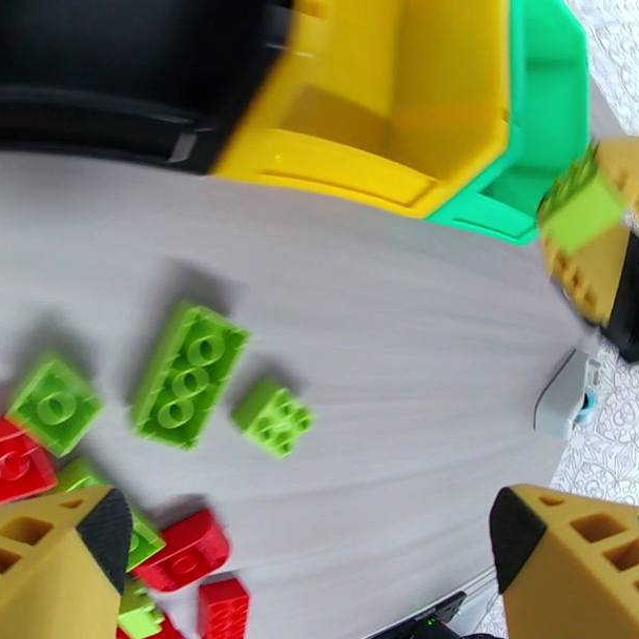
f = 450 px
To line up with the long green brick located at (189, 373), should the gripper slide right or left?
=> left
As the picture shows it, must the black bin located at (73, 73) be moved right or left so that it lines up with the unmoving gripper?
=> right
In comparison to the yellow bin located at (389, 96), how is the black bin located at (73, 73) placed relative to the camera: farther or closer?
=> closer
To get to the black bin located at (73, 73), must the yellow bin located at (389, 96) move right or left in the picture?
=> left
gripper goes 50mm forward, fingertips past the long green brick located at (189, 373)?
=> No
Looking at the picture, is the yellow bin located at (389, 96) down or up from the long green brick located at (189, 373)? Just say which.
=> up
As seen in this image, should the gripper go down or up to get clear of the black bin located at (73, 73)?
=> down
